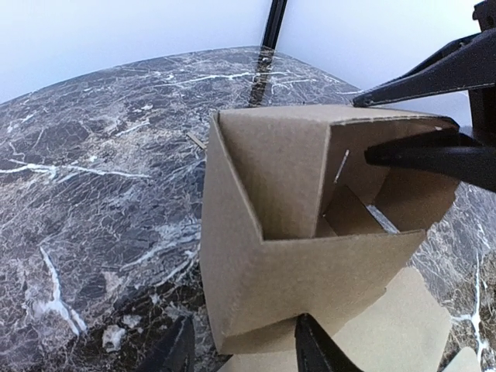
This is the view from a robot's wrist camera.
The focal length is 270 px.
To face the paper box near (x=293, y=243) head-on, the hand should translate 0.010 m right and 0.049 m up.
